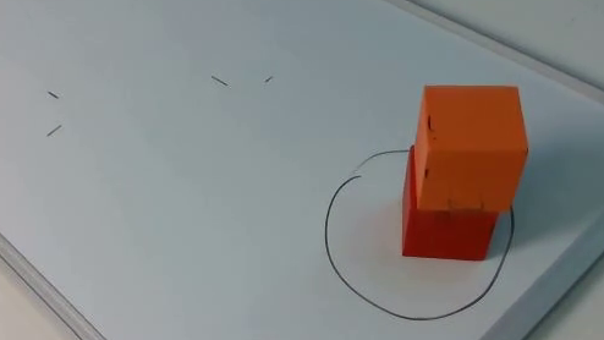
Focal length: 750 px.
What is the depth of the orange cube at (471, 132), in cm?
41.5
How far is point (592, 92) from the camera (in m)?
0.548
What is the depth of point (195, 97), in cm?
58.1
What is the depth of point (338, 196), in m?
0.506
